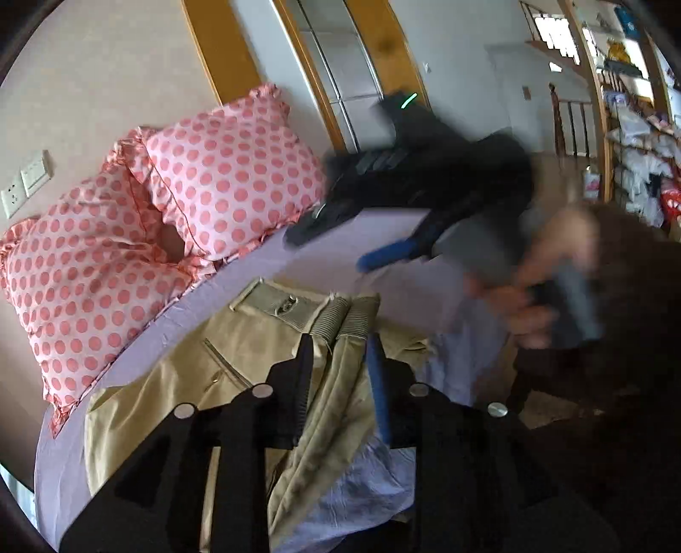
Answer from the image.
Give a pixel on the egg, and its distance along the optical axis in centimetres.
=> I can't tell, because I don't see any egg.
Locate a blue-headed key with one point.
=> I can't answer that: there isn't a blue-headed key in the photo.
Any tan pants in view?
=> Yes.
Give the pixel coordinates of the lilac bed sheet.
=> (409, 294)
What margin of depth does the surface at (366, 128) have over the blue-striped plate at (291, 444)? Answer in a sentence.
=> I can't answer that: there isn't a blue-striped plate in the photo.
